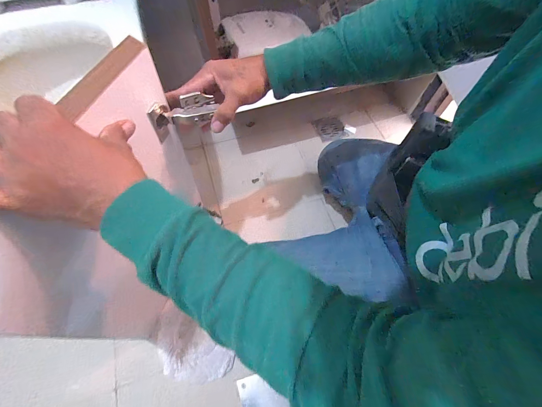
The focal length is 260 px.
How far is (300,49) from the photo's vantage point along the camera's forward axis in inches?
14.56

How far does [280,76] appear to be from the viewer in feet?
1.289

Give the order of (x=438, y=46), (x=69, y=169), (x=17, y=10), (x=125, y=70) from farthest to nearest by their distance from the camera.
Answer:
1. (x=17, y=10)
2. (x=438, y=46)
3. (x=125, y=70)
4. (x=69, y=169)

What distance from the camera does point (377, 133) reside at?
91.5 cm

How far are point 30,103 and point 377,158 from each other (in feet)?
1.807

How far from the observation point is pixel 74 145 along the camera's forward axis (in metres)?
0.212

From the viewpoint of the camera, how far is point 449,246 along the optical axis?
0.281m

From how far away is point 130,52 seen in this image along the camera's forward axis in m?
0.295

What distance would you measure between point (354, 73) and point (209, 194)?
0.624 metres

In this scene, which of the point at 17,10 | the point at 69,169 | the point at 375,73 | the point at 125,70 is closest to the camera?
the point at 69,169

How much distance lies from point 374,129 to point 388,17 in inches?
24.59

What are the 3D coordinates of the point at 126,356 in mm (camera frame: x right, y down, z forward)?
(-307, 327, 557)

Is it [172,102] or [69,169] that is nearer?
[69,169]

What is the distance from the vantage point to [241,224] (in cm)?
74.1

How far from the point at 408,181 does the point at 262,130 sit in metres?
0.615

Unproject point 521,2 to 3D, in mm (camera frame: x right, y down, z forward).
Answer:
(272, -219, 285)

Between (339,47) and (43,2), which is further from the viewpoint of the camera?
(43,2)

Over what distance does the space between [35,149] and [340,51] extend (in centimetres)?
36.9

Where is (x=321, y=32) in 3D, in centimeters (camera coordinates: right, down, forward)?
(7.1, -23.9, 36.5)

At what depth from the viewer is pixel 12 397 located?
0.520 m

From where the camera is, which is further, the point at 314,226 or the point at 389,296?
the point at 314,226

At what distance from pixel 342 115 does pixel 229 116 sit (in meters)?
0.659

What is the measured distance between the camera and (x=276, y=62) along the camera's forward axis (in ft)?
1.242
